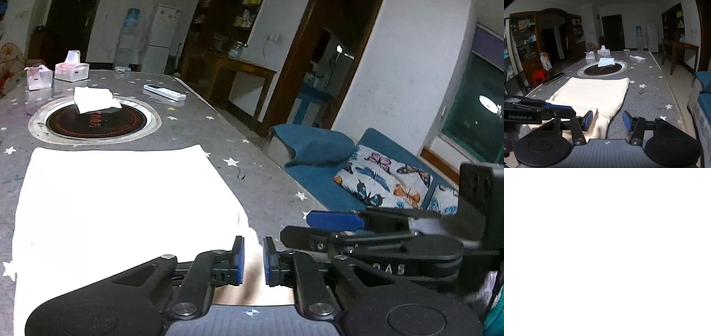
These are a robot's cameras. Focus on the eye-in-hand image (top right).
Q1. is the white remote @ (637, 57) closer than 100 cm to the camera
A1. Yes.

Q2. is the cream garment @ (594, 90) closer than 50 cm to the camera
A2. Yes.

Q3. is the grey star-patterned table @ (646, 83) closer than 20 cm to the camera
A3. No.

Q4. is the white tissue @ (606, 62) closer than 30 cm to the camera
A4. No.

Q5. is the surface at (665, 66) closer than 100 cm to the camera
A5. No.

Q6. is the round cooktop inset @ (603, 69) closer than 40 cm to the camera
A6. No.

